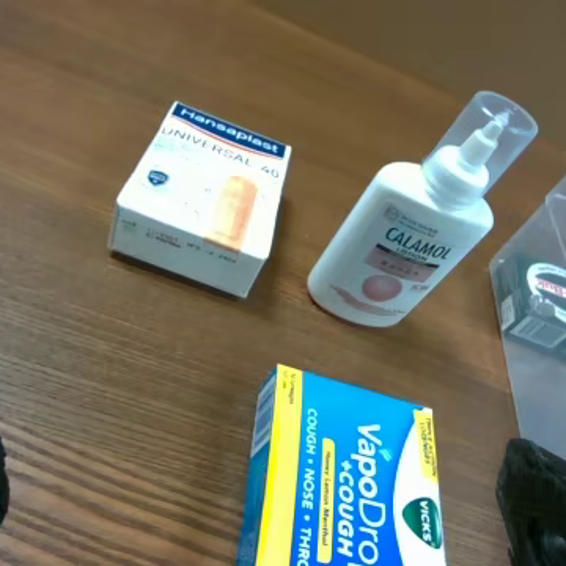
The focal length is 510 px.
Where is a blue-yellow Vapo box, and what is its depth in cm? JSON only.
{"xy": [343, 480], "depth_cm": 20.5}
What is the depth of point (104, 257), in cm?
27.3
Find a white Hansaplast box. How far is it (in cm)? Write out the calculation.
Location: (197, 205)
Edges: (134, 172), (275, 225)
Apparent span = √((275 - 134)² + (225 - 172)²) = 151 px
Actual span ≈ 7.8 cm
Distance from the camera = focal length × actual span / apparent span = 510 × 7.8 / 151 = 26.3 cm
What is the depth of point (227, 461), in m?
0.226
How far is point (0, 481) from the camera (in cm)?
9.4
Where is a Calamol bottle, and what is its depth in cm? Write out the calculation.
Location: (417, 222)
Edges: (329, 310), (523, 109)
Apparent span = √((523 - 329)² + (310 - 109)²) = 279 px
Actual span ≈ 13.9 cm
Distance from the camera = focal length × actual span / apparent span = 510 × 13.9 / 279 = 25.4 cm
